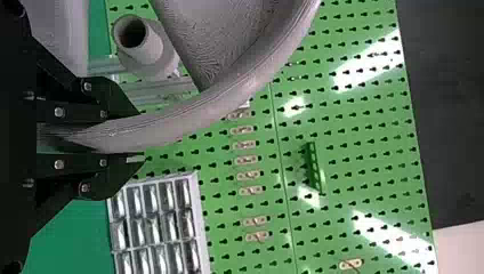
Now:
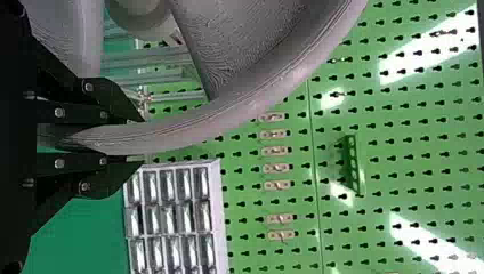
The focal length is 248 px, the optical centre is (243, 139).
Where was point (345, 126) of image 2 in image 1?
[306, 134]
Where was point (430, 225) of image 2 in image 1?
[381, 214]
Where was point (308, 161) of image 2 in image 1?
[277, 167]
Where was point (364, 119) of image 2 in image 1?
[321, 127]
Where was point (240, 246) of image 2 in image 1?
[220, 250]
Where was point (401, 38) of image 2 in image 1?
[345, 58]
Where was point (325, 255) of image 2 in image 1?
[297, 250]
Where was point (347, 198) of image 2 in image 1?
[312, 197]
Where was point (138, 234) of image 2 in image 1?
[125, 247]
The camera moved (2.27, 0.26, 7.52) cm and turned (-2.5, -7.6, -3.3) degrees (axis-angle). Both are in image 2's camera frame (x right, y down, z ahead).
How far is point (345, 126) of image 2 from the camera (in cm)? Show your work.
Same point in image 1: (306, 134)
Lens distortion: small
Without the rotation = (306, 134) rotated by (2.5, 7.6, 3.3) degrees = (343, 127)
Shift in x = 343 − 345 = -2 px, too small to triangulate
Estimated depth ≈ 71.7 cm
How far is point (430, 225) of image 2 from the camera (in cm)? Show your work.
Same point in image 1: (381, 214)
Lens distortion: small
Without the rotation = (381, 214) rotated by (2.5, 7.6, 3.3) degrees = (421, 218)
Shift in x = 421 − 430 = -9 px, too small to triangulate
Estimated depth ≈ 70.6 cm
